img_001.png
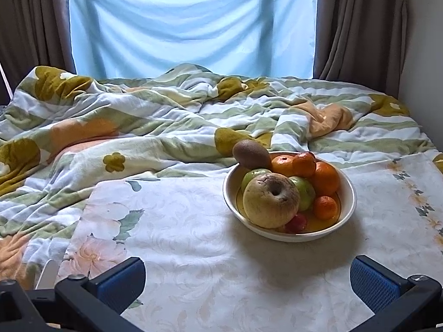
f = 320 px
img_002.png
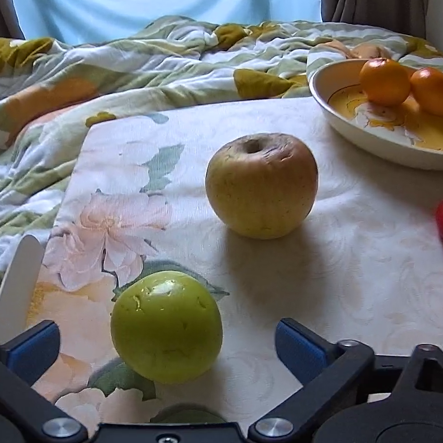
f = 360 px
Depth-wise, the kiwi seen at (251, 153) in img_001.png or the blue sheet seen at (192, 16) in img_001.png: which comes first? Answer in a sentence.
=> Comparing the kiwi seen at (251, 153) in img_001.png with the blue sheet seen at (192, 16) in img_001.png, the nearer to the camera is the kiwi.
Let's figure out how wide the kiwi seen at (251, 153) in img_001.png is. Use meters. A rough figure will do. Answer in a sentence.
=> For the kiwi seen at (251, 153) in img_001.png, the width is 0.06 meters.
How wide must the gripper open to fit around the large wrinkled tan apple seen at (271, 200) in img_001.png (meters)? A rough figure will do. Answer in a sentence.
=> The large wrinkled tan apple seen at (271, 200) in img_001.png is approximately 0.07 meters in width.
